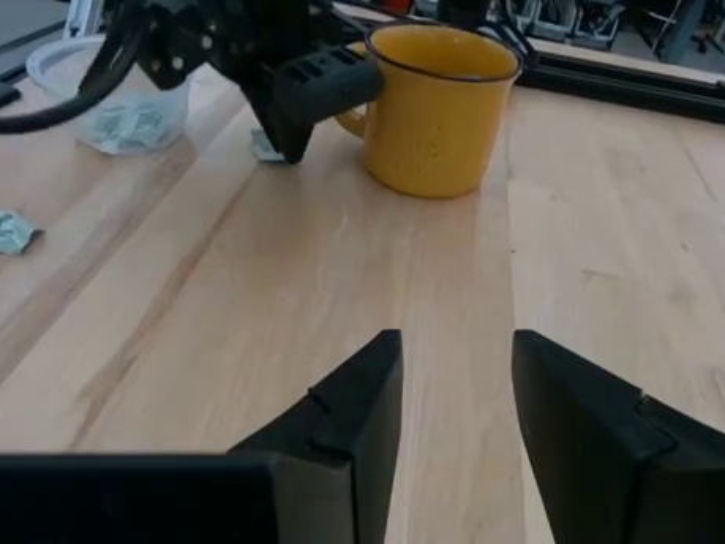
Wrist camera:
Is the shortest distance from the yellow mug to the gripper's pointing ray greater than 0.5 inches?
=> Yes.
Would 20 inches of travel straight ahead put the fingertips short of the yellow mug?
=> No.
